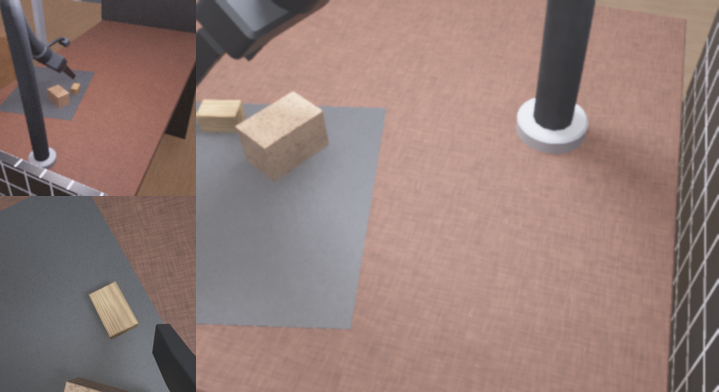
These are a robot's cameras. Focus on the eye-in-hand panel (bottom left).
What is the depth value of the block near (114, 310)? (in meters) -> 0.222 m
Say the depth of the spot at pixel (109, 255). (in meters) -> 0.271 m
What's the camera's distance to the spot at pixel (118, 252)? (in meters) -> 0.271 m
I want to know how far the spot at pixel (161, 216) is from the camera. (in meters) -> 0.280 m
What depth does the camera see the spot at pixel (161, 231) at? (in meters) -> 0.274 m
Give the depth of the spot at pixel (97, 339) relative to the camera. (in meters) -> 0.244 m
Need depth of the spot at pixel (68, 291) from the camera. (in meters) -> 0.263 m
